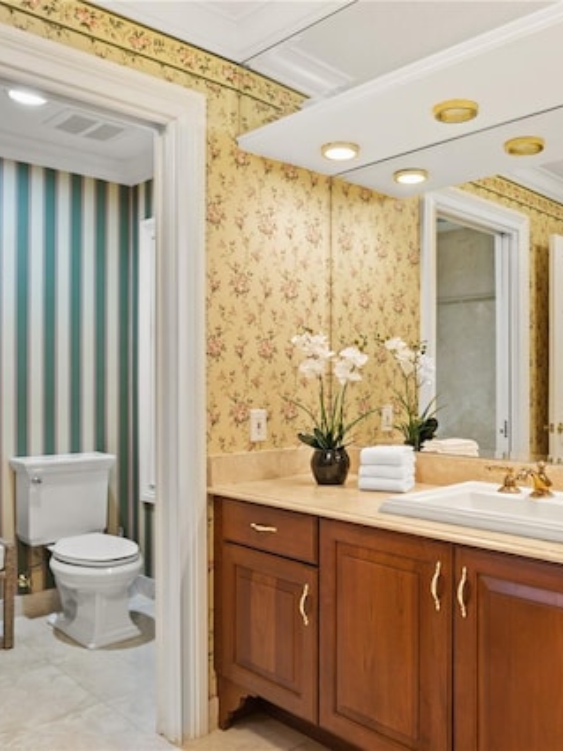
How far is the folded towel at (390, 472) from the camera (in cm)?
224.0
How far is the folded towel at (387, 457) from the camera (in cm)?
224.4
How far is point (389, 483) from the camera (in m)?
2.24
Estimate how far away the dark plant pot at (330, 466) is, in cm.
236.5
